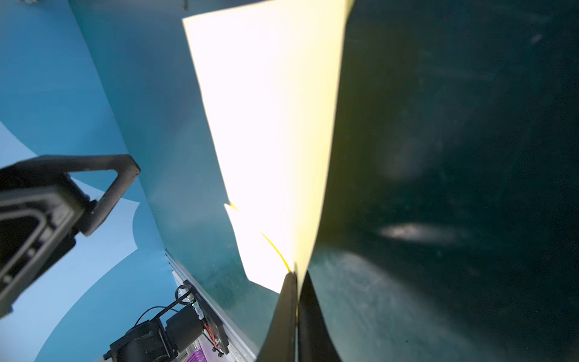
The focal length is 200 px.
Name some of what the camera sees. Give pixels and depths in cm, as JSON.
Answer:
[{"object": "paper", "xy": [272, 125], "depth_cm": 9.3}]

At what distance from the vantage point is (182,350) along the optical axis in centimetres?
39.1

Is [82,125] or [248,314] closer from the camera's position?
[248,314]

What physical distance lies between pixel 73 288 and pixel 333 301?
0.74 metres

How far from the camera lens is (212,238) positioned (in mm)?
247

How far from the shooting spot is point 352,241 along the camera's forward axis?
0.09 meters

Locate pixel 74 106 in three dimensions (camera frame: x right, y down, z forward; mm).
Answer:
(-549, -147, 511)

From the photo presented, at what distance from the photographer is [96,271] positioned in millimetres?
549

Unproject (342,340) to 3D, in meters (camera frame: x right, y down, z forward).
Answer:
(0.031, 0.097, 0.123)

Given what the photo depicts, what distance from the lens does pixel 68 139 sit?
0.51 metres

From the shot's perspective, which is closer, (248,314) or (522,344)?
(522,344)

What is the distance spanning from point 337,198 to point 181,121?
6.56 inches

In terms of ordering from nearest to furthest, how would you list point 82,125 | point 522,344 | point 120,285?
point 522,344 → point 82,125 → point 120,285

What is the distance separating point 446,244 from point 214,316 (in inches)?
16.53

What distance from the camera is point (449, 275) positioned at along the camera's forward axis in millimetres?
69

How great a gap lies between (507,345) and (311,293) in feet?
0.20

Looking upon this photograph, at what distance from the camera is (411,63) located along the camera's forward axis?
5.9cm

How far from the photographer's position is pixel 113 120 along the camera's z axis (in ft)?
1.83
